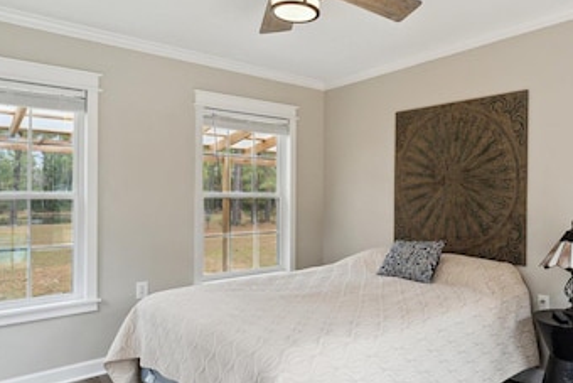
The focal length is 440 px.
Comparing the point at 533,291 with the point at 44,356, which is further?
the point at 44,356

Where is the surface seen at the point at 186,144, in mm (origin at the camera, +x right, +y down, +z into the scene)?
(-791, -396, 3907)

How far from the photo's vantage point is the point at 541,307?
2.73 meters

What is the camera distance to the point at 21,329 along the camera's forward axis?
3.29m

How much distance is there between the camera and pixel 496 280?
273cm

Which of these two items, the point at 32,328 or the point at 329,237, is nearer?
the point at 32,328

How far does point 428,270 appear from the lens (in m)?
3.05

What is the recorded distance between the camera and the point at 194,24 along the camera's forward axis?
129 inches

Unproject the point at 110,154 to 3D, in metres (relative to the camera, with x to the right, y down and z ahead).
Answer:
(-1.27, -0.28, 3.59)

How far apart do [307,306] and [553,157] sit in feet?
6.18

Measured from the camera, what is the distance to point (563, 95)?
8.71ft

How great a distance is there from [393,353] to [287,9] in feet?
5.19

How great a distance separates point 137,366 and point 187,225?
1344mm

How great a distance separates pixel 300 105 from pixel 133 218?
76.4 inches

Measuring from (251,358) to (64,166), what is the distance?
94.3 inches

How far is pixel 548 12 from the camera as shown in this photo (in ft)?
8.77

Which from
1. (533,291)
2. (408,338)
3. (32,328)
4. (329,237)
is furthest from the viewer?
(329,237)

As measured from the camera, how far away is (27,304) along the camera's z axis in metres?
3.37

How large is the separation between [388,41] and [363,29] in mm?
324

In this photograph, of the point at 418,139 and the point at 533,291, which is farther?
the point at 418,139

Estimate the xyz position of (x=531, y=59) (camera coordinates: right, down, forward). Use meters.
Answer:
(1.71, -0.91, 2.84)

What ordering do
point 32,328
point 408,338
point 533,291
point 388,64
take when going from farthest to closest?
point 388,64 > point 32,328 > point 533,291 > point 408,338

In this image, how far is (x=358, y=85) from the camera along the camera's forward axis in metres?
4.33
